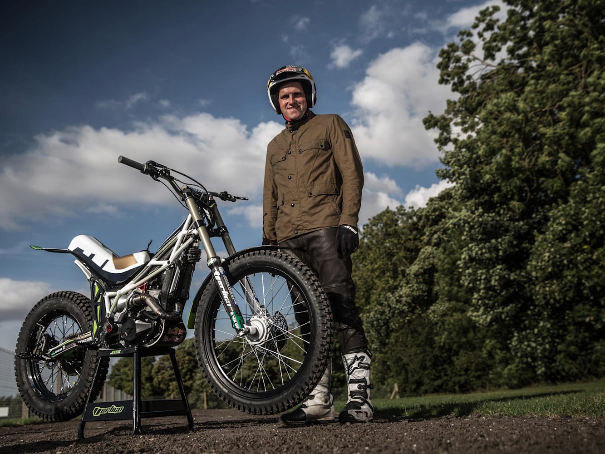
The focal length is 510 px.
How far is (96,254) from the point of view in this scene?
466cm

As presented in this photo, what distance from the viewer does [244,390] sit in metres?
3.69

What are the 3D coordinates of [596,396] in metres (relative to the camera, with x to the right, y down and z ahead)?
(3.54, 2.04, 6.20)

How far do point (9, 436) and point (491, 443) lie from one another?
5.05 m

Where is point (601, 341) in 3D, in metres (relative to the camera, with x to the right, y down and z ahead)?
(11.64, 4.45, 20.06)

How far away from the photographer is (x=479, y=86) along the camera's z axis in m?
18.9

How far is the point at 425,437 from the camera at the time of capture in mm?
2883

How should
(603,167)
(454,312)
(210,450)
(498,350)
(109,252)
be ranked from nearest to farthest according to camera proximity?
(210,450)
(109,252)
(603,167)
(498,350)
(454,312)

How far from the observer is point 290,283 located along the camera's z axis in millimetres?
3690

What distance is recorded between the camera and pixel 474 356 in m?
28.7

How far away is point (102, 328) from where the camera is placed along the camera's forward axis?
14.2ft

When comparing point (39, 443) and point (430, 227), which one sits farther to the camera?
point (430, 227)

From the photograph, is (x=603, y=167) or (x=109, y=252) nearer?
(x=109, y=252)

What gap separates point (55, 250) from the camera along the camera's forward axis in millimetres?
4950

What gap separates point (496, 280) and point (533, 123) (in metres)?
5.44

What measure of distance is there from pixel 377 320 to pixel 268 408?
3032cm

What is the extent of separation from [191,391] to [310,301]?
28936 mm

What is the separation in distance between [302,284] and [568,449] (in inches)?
71.5

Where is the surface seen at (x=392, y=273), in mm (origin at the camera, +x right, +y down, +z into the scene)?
(6306, 3266, 35847)

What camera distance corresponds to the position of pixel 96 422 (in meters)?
8.03

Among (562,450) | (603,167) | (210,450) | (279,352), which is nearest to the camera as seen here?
(562,450)

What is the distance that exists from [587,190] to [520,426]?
43.6ft

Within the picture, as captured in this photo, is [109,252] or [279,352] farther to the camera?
[109,252]
